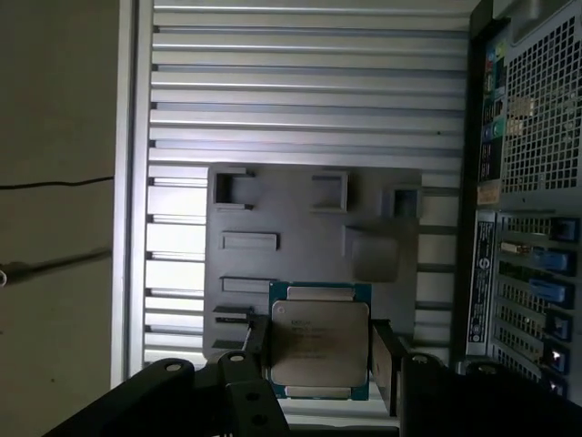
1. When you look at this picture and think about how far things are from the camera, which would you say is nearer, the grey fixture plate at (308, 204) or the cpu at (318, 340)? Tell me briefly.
It looks like the cpu is nearer.
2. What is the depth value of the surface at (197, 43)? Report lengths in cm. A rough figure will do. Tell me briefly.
37 cm.
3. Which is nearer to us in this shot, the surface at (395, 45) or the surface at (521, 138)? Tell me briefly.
The surface at (521, 138), I think.
